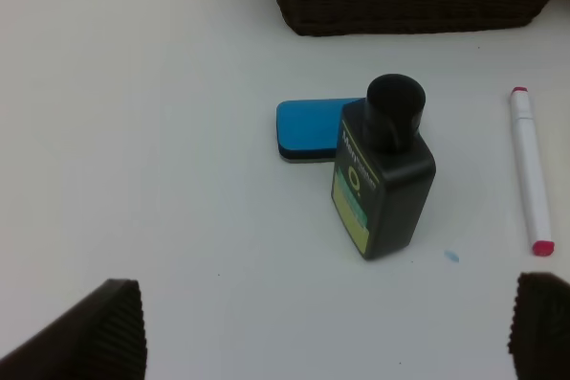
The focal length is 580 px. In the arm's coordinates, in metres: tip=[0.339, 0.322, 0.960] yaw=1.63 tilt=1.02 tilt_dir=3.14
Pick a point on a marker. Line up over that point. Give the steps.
Marker: pixel (523, 128)
Going straight down, the gripper lands: below the picture
Error right in the picture ≈ 0.189 m
Error up in the picture ≈ 0.232 m
Picture right, in the arm's axes = (cos(yaw), sin(yaw)) = (cos(1.63), sin(1.63)) = (-0.059, 0.998)
Picture up, in the arm's axes = (-sin(yaw), cos(yaw)) = (-0.998, -0.059)
Move = error right × picture right + error up × picture up = 0.189 × (-0.059, 0.998) + 0.232 × (-0.998, -0.059) = (-0.243, 0.175) m
New position = tip + move = (0.339, 0.322) + (-0.243, 0.175) = (0.096, 0.497) m
Length of the move = √((-0.243)² + 0.175²) = 0.299 m
Lined up before the move (within 0.02 m)? 0.299 ≥ 0.02, so no
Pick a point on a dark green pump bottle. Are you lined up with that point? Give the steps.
Dark green pump bottle: pixel (385, 164)
Going straight down, the gripper lands: below the picture
Error right in the picture ≈ 0.053 m
Error up in the picture ≈ 0.134 m
Picture right, in the arm's axes = (cos(yaw), sin(yaw)) = (cos(1.63), sin(1.63)) = (-0.059, 0.998)
Picture up, in the arm's axes = (-sin(yaw), cos(yaw)) = (-0.998, -0.059)
Move = error right × picture right + error up × picture up = 0.053 × (-0.059, 0.998) + 0.134 × (-0.998, -0.059) = (-0.137, 0.045) m
New position = tip + move = (0.339, 0.322) + (-0.137, 0.045) = (0.202, 0.367) m
Length of the move = √((-0.137)² + 0.045²) = 0.144 m
Lined up (within 0.02 m)? 0.144 ≥ 0.02, so no
